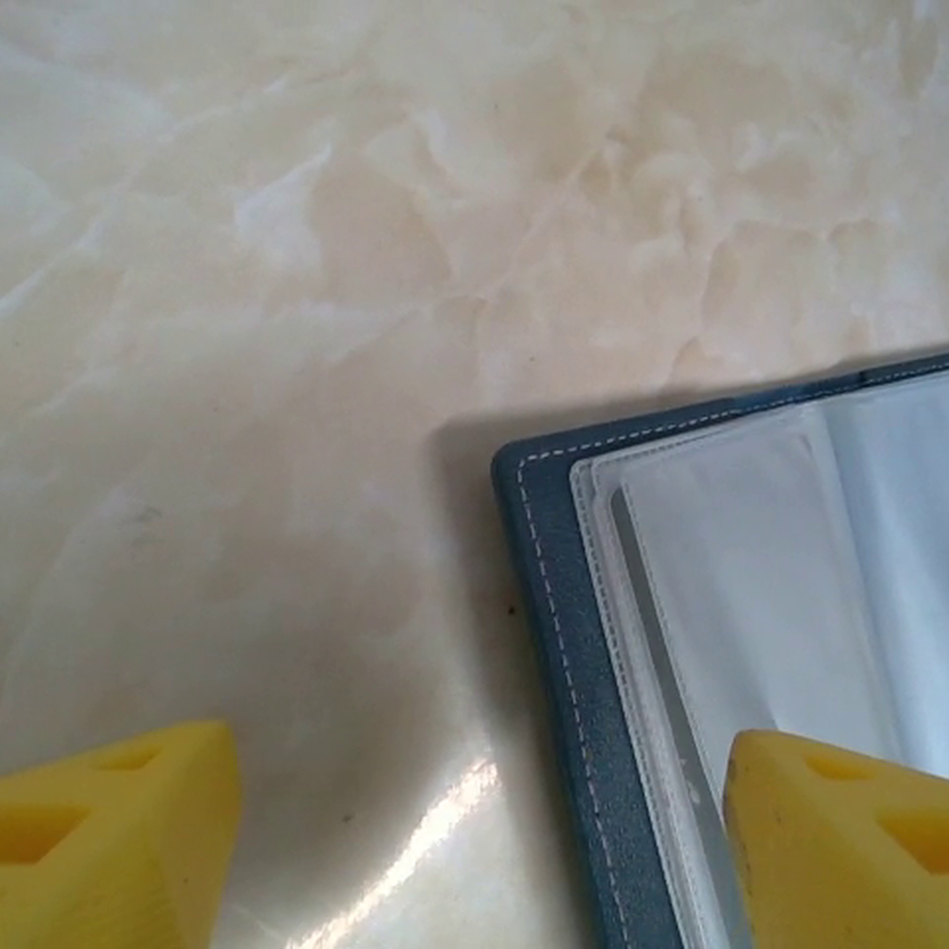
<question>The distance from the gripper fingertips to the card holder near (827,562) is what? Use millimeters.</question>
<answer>94</answer>
